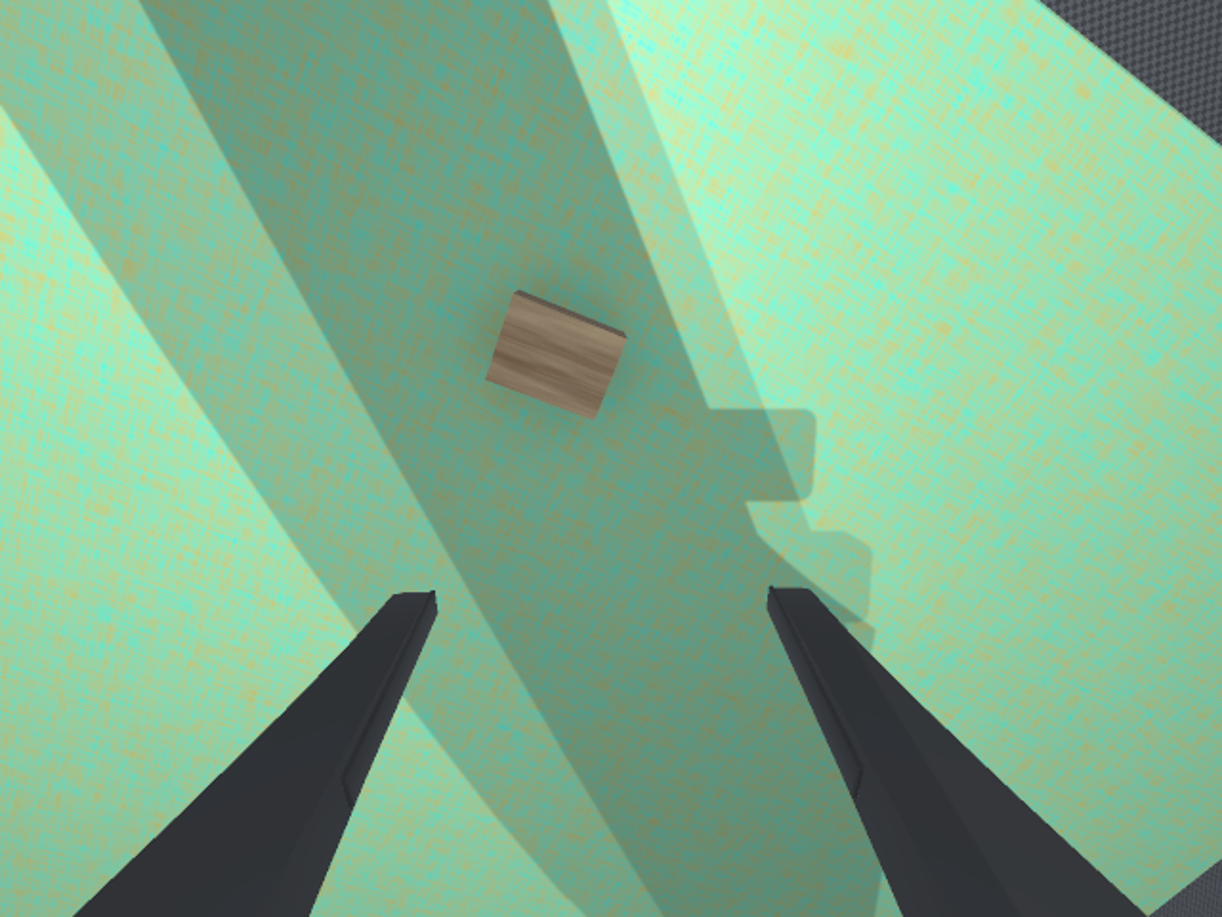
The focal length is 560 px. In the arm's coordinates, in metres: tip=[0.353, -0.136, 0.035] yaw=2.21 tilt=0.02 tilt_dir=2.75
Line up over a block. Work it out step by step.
Block: at (556, 354)
Spot straight below the gripper: (595, 408)
Offset right in the image ≈ -0.014 m
Offset up in the image ≈ 0.025 m
Image right, in the arm's axes = (cos(yaw), sin(yaw)) = (cos(2.21), sin(2.21)) = (-0.597, 0.803)
Image up, in the arm's axes = (-sin(yaw), cos(yaw)) = (-0.803, -0.597)
Move = offset right × image right + offset up × image up = -0.014 × (-0.597, 0.803) + 0.025 × (-0.803, -0.597) = (-0.012, -0.026) m
Target = tip + move = (0.353, -0.136) + (-0.012, -0.026) = (0.341, -0.162) m
Length of the move = √((-0.012)² + (-0.026)²) = 0.029 m
Lined up to begin with (within 0.02 m)? 0.029 ≥ 0.02, so no
